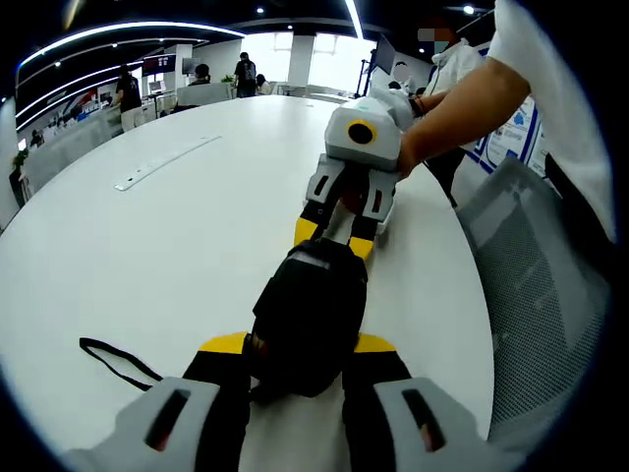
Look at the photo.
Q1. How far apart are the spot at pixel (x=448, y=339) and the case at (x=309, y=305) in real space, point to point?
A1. about 16.9 centimeters

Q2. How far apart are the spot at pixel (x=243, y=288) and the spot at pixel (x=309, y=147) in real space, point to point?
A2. about 38.2 centimeters

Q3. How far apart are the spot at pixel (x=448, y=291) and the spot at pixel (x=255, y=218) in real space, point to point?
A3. about 24.0 centimeters

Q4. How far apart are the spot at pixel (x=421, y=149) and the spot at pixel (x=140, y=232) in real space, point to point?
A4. about 37.9 centimeters

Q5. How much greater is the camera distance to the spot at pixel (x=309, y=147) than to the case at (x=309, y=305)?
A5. about 37.0 centimeters

